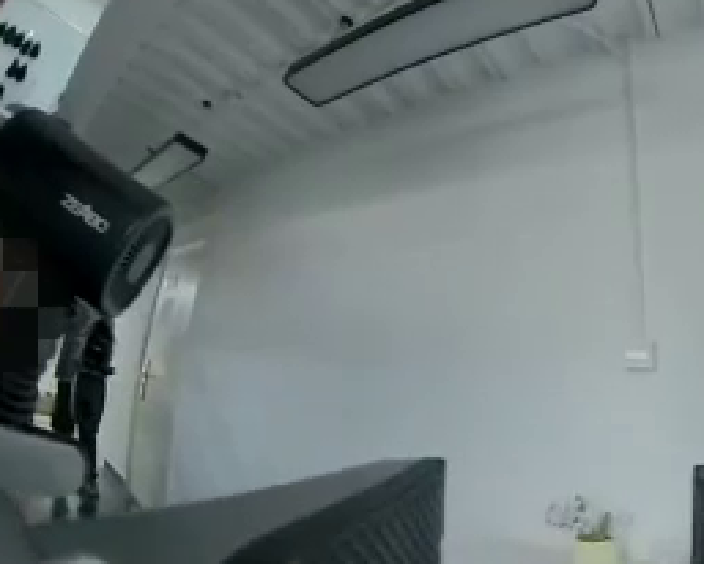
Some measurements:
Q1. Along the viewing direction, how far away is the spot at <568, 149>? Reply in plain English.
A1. The camera is separated from the spot at <568, 149> by 4.2 feet.

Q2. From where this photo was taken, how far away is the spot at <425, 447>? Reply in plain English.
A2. The z-distance from the camera to the spot at <425, 447> is 4.7 feet.

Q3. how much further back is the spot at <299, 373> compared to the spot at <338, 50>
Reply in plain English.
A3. Measured from the camera, the spot at <299, 373> sits behind the spot at <338, 50> by 2.4 feet.

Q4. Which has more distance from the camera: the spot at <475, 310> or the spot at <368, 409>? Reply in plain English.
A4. Comparing how far the spot at <368, 409> and the spot at <475, 310> are from the camera, the farther is the spot at <368, 409>.

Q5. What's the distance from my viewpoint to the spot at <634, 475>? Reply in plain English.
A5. The image puts the spot at <634, 475> at a depth of 2.8 feet.

